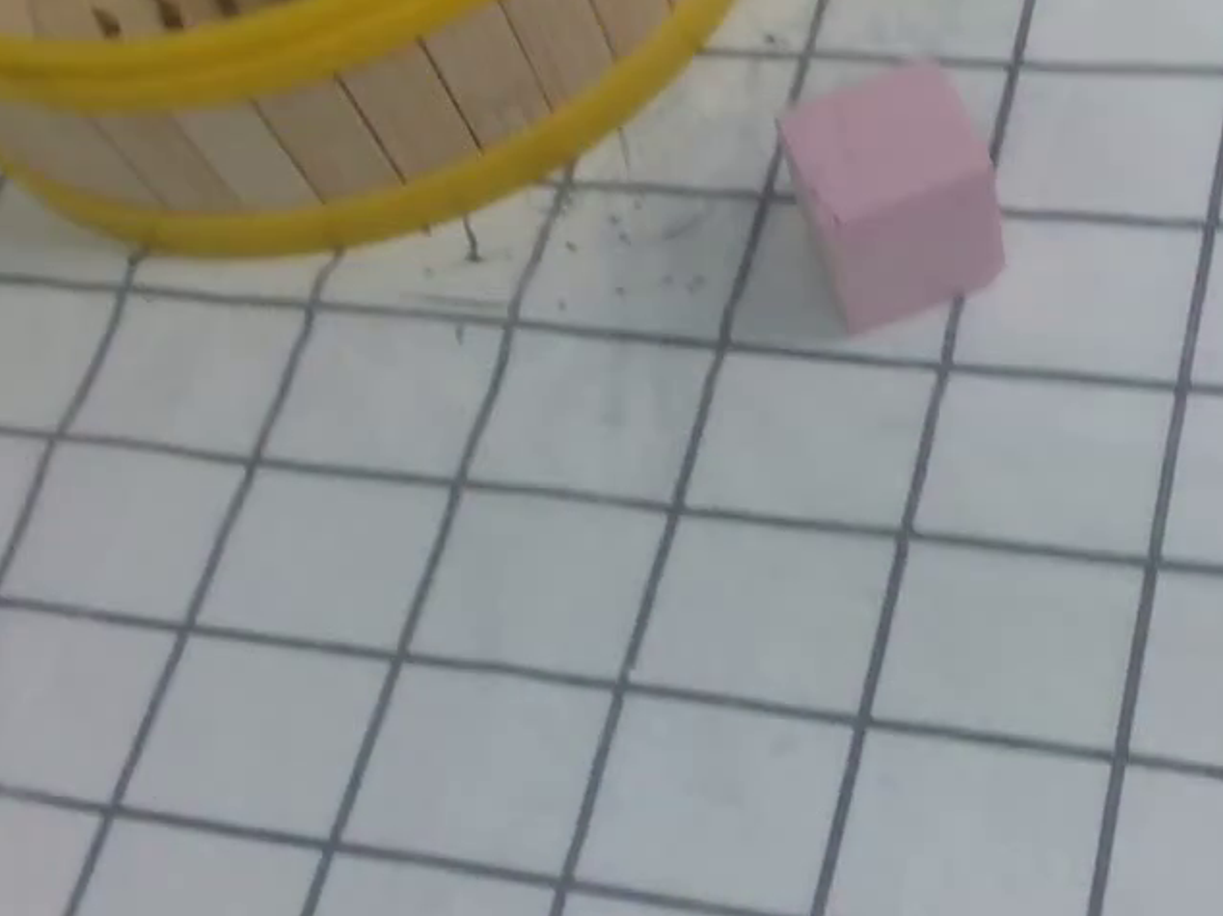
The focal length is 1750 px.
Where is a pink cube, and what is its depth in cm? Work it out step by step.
Location: (894, 195)
Edges: (861, 84), (941, 305)
Span in the image = sqrt((941 - 861)**2 + (305 - 84)**2) = 235 px
True span ~ 4.7 cm
Distance = focal length * true span / span in the image = 1750 * 4.7 / 235 = 35.0 cm
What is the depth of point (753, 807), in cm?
32.3
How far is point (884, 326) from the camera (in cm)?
36.5
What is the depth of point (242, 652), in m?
0.36
